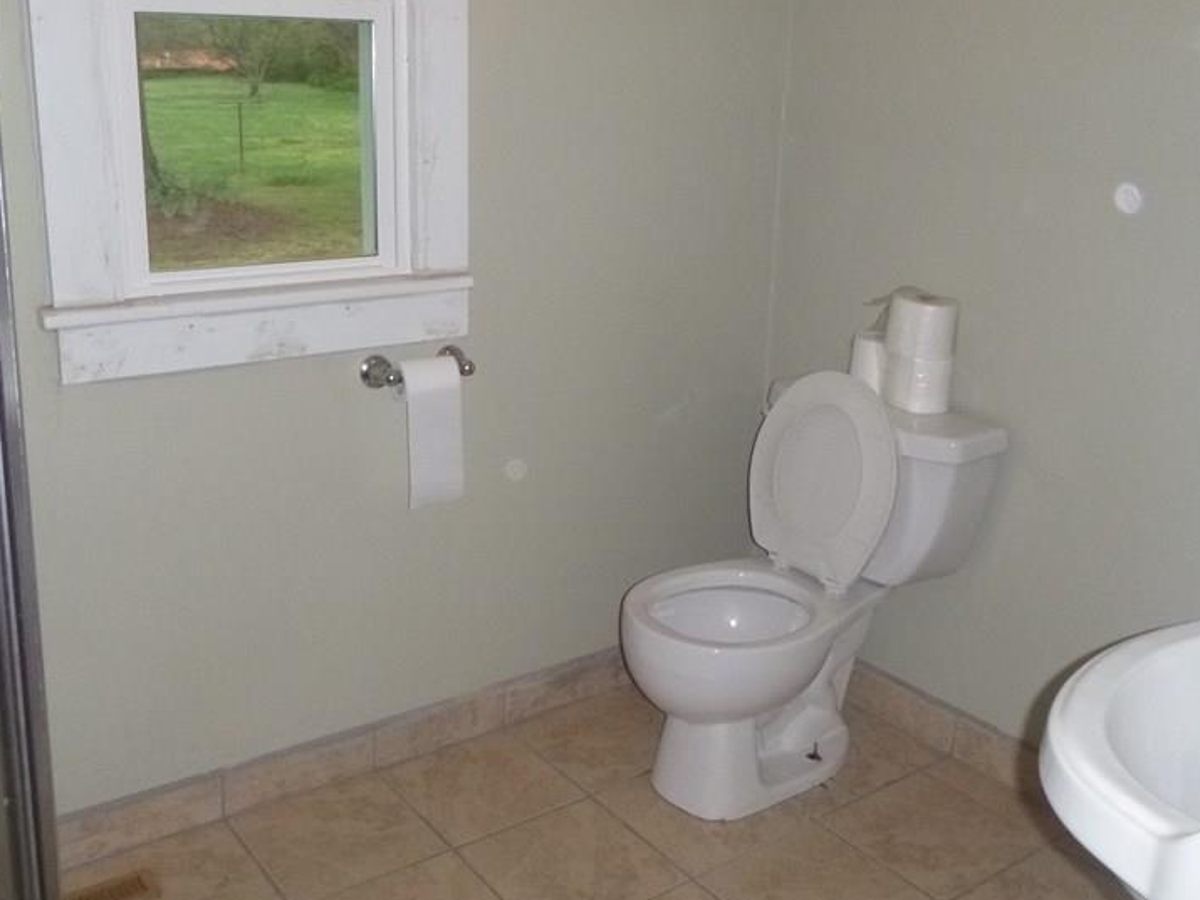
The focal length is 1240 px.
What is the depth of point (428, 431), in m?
2.320
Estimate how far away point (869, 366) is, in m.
2.509
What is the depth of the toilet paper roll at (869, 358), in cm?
256.3
